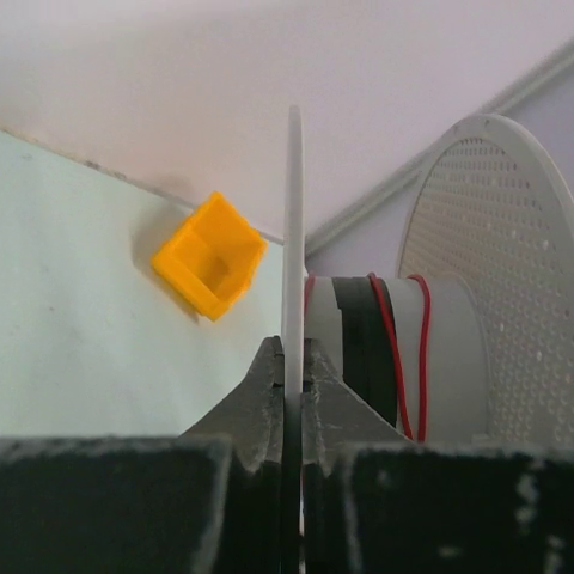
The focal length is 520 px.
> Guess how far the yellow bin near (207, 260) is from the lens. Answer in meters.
Approx. 0.81 meters
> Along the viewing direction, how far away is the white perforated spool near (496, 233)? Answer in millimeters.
Approx. 154 millimeters
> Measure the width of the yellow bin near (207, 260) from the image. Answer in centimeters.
Approx. 13 centimeters
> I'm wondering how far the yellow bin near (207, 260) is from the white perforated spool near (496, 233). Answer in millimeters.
Approx. 690 millimeters
